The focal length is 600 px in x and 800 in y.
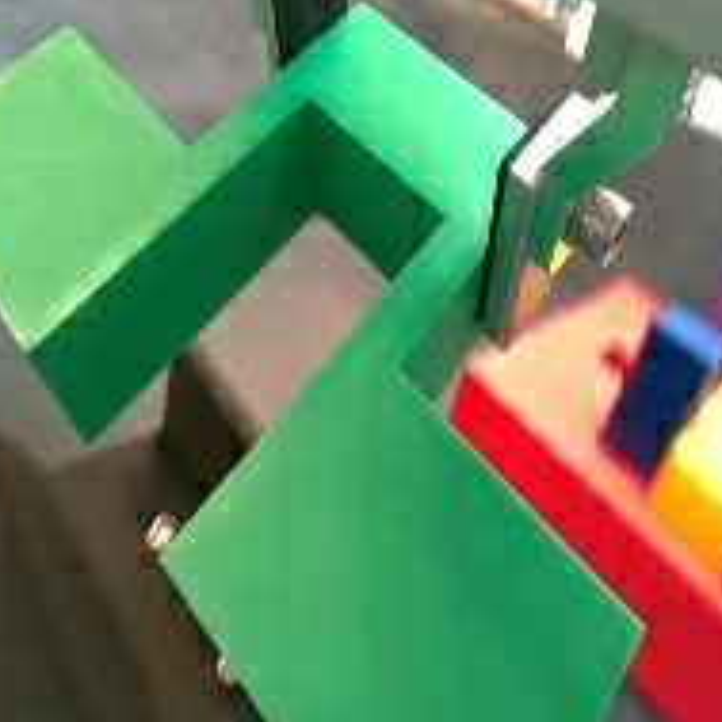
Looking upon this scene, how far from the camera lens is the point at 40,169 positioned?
0.413 feet

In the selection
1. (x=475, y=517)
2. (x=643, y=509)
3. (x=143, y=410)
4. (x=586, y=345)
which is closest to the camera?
(x=475, y=517)

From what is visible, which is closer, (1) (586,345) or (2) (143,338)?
(2) (143,338)

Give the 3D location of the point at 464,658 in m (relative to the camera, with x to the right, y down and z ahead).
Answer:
(0.015, 0.032, 0.086)

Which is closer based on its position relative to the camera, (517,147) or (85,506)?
(517,147)

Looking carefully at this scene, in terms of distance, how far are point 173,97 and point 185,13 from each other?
57mm

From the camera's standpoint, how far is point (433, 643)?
8.7 cm

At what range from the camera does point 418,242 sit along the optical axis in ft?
0.428

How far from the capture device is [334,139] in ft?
0.443

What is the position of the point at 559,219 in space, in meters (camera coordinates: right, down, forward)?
(0.034, -0.018, 0.102)

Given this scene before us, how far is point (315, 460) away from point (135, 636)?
147 millimetres

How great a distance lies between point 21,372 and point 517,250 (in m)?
0.261

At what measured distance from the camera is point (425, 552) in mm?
93

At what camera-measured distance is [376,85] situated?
0.135 meters

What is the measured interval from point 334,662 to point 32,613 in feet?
0.566

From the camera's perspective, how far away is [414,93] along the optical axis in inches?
5.28

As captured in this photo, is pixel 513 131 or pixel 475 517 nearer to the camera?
pixel 475 517

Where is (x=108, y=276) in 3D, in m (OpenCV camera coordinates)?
(-0.048, -0.012, 0.115)

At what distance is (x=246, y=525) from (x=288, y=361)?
10.41 inches

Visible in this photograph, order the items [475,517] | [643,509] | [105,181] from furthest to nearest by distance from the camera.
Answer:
[643,509], [105,181], [475,517]

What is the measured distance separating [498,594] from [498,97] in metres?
0.574

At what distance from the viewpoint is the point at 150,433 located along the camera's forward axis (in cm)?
27.4

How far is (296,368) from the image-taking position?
35.4 centimetres
